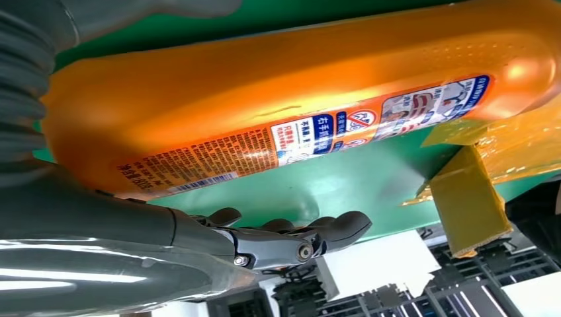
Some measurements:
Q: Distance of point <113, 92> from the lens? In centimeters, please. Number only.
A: 8.8
